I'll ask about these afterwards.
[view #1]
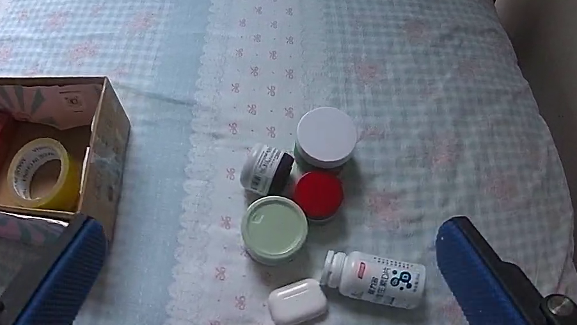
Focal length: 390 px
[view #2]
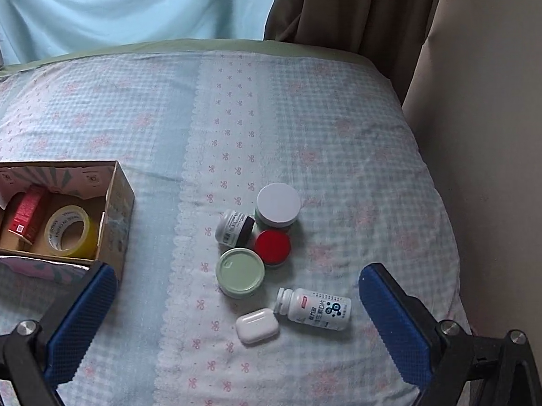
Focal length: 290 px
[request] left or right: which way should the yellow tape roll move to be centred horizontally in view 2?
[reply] Right.
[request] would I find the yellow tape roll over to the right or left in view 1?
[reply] Left.
